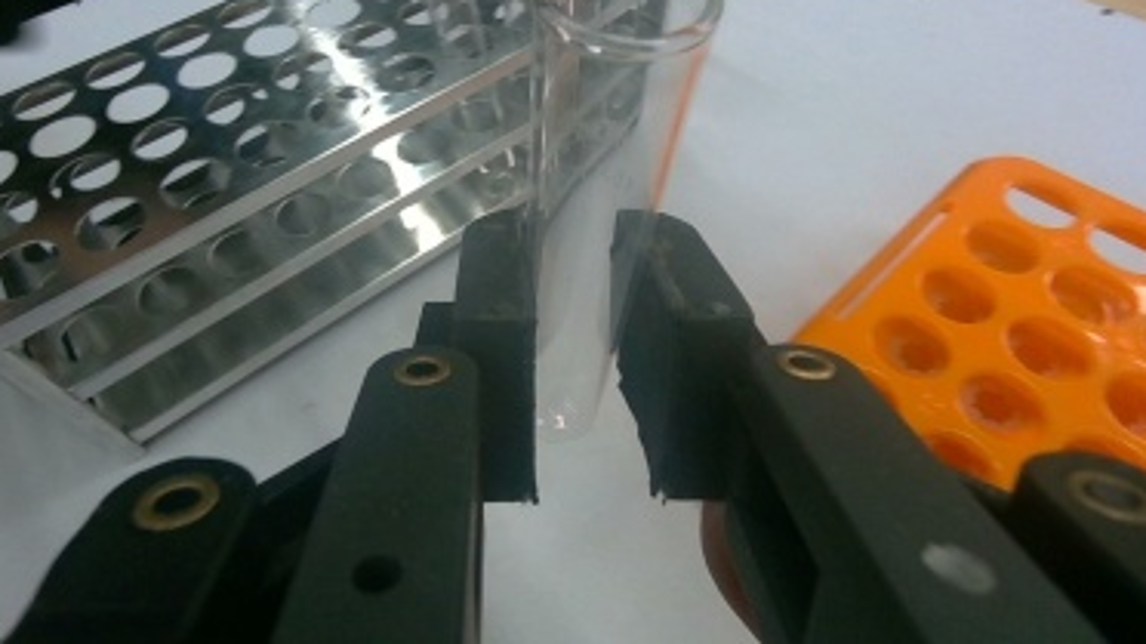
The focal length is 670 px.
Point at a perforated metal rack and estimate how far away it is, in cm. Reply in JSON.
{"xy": [189, 195], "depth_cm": 18.2}
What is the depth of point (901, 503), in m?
0.06
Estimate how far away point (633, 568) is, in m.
0.18
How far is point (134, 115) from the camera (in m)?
0.20
